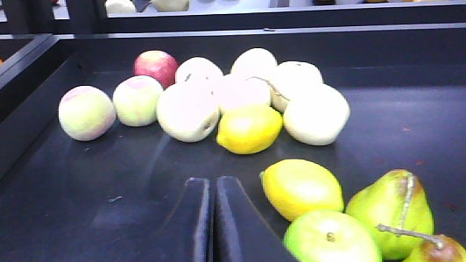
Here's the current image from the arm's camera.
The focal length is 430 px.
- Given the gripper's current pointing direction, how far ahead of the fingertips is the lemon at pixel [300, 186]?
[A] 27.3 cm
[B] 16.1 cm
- A
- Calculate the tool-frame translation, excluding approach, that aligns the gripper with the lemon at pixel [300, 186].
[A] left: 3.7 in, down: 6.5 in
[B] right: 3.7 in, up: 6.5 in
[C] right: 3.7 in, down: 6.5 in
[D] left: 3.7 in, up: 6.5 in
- C
